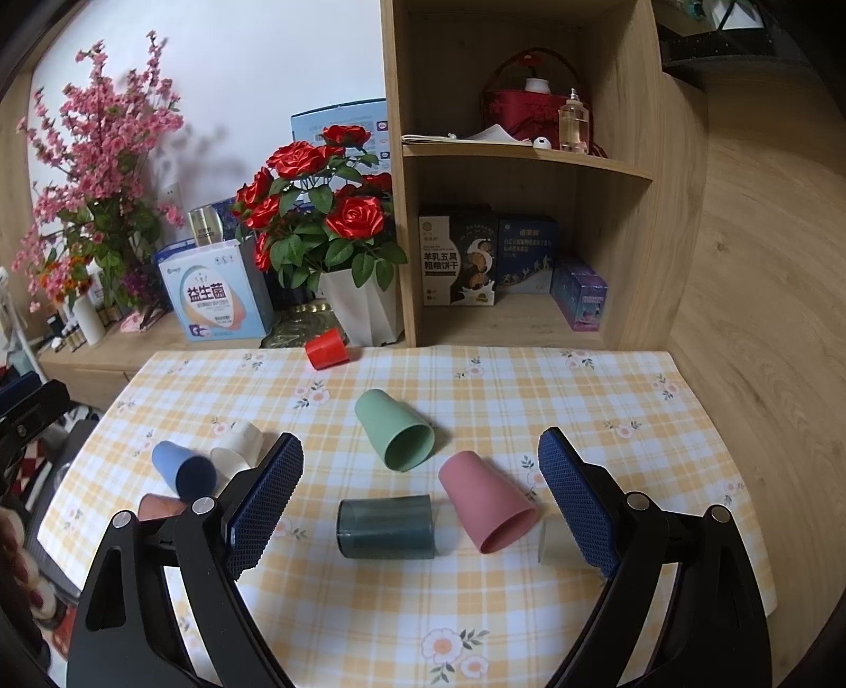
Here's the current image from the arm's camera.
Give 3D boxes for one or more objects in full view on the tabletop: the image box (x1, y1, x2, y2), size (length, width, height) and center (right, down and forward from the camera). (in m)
1. dark green cup: [336, 495, 436, 560]; [0.089, 0.050, 0.068]; [-0.034, 0.189, 0.281] m
2. pink cup: [439, 451, 539, 554]; [0.108, 0.072, 0.071]; [0.059, 0.166, 0.304] m
3. light green cup: [355, 389, 435, 472]; [0.088, 0.078, 0.070]; [-0.036, 0.103, 0.405] m

